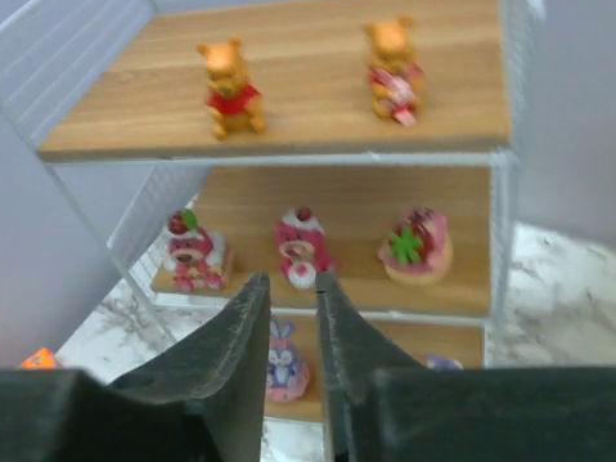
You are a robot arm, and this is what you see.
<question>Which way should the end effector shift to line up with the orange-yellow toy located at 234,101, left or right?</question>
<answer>Left</answer>
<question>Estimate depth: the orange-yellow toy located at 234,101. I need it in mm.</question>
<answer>281 millimeters</answer>
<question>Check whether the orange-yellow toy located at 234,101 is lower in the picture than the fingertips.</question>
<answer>No</answer>
